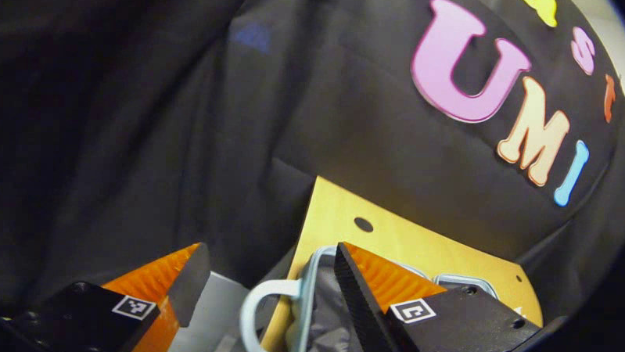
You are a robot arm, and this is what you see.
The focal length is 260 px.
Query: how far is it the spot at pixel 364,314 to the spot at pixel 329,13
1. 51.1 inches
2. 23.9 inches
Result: 2.
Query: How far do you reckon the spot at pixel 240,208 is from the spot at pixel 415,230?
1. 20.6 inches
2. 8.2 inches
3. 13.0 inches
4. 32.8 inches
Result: 1.
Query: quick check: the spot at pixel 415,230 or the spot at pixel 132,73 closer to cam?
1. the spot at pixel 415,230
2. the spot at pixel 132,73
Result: 2.
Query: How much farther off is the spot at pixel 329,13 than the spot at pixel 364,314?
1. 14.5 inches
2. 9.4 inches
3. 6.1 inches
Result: 1.
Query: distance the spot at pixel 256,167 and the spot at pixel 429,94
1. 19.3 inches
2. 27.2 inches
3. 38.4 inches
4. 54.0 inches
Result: 1.
